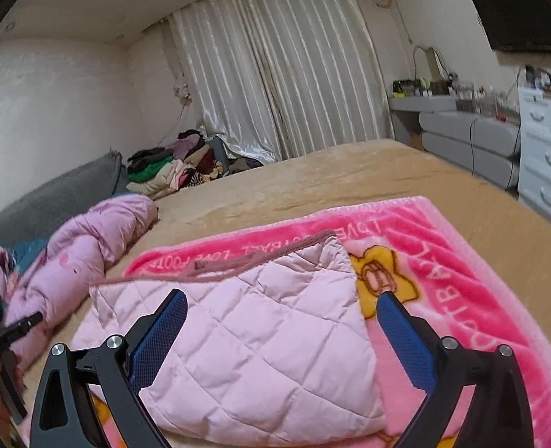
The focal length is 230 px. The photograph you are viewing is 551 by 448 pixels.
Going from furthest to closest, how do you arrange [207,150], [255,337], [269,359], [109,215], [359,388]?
[207,150]
[109,215]
[255,337]
[269,359]
[359,388]

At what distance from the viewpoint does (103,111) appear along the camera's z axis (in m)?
1.791

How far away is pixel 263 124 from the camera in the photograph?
237.1 cm

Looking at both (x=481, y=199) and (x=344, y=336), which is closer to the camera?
(x=344, y=336)

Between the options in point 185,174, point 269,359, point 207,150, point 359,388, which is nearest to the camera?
point 359,388

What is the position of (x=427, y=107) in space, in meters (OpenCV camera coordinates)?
(1.278, -0.997, 1.483)

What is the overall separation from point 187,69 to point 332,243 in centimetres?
281.7

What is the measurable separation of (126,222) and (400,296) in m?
1.141

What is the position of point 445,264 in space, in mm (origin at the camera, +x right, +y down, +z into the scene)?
(303, 71, 331)

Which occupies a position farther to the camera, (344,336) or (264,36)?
(264,36)

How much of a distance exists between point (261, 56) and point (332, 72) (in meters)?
0.784

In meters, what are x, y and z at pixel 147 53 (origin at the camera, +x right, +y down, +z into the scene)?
(-1.712, -2.263, 2.119)

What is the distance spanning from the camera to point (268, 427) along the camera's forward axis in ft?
0.488

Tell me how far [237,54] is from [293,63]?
624 millimetres

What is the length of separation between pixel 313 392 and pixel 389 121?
279.5 cm

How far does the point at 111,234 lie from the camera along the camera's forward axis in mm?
866

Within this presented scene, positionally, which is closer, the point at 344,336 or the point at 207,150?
the point at 344,336

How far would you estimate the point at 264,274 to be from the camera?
318 mm

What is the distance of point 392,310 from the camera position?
3.50 inches

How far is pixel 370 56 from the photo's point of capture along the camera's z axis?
76.88 inches

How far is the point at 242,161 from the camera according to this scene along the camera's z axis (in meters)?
2.421

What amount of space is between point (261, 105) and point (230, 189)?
146.3cm

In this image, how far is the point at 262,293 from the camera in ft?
0.991
